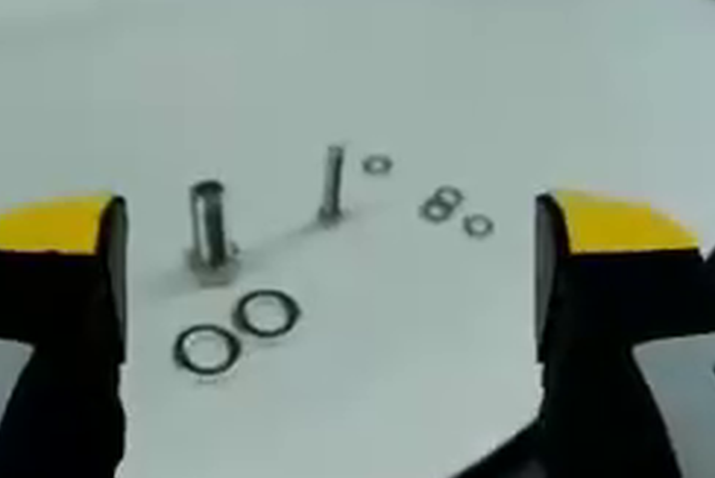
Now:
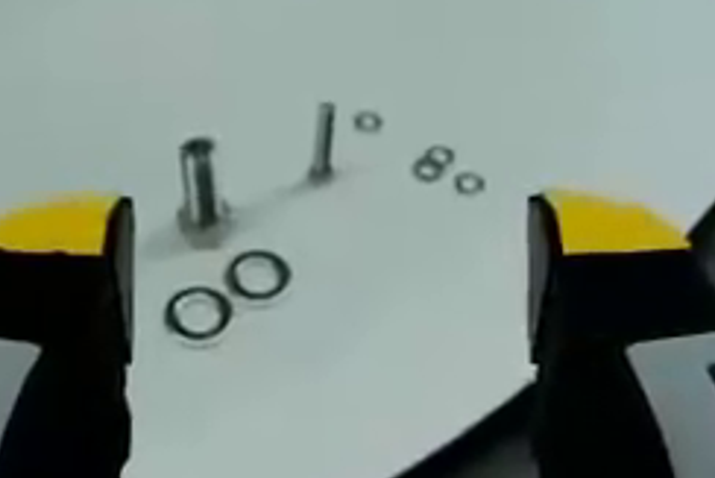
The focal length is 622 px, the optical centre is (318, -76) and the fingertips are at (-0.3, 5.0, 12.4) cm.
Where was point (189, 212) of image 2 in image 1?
[198, 252]
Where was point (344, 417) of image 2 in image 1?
[351, 452]
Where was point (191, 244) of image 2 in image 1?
[201, 283]
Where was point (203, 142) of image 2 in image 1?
[213, 185]
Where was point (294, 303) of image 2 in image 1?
[303, 341]
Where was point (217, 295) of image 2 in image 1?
[226, 333]
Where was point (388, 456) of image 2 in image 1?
out of view
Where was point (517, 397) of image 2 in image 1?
[530, 427]
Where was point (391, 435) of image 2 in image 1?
[398, 468]
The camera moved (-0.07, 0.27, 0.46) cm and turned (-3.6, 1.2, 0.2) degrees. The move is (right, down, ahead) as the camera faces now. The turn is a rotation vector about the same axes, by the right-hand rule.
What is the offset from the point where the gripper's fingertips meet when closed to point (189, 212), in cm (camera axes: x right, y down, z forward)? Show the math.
Match in image 1: (198, 252)
Lens distortion: too large to triangulate
Depth by eye ≈ 33.3 cm
Right of the camera ≈ -7.7 cm
Down from the camera ≈ 17.0 cm
Offset = (right, down, depth) - fingertips = (-7.7, 17.0, 33.3) - (-0.3, 5.0, 12.4) = (-7.4, 12.0, 20.9) cm
Would closing now pinch that exact spot? no
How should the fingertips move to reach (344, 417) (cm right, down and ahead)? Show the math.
Match in image 1: (351, 452)
Lens distortion: too large to triangulate
Depth by eye ≈ 22.1 cm
Right of the camera ≈ 1.2 cm
Down from the camera ≈ 22.9 cm
Offset = (right, down, depth) - fingertips = (1.2, 22.9, 22.1) - (-0.3, 5.0, 12.4) = (1.5, 17.9, 9.7) cm
Would closing now pinch that exact spot? no
